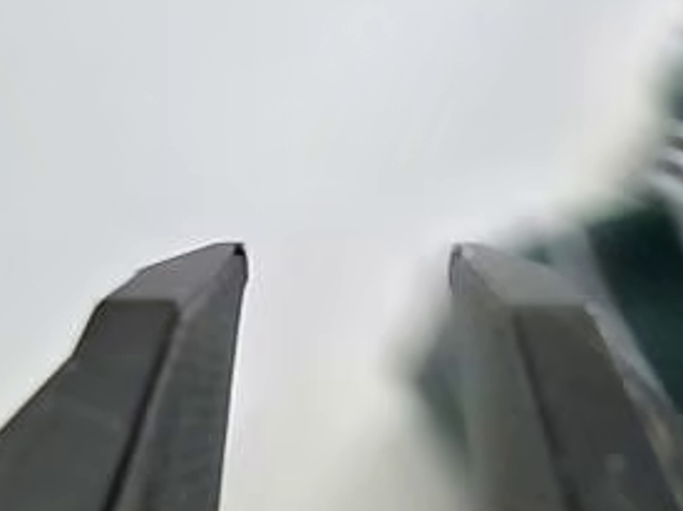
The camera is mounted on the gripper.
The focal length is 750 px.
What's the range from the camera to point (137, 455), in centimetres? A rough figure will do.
6 centimetres.
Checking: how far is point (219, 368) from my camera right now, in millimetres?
86 millimetres.
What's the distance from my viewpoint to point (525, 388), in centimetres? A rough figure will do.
7 centimetres.
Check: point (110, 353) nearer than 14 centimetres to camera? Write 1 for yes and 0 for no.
1
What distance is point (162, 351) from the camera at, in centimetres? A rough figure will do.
7 centimetres.
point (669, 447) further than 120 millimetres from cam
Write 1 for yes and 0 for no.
0
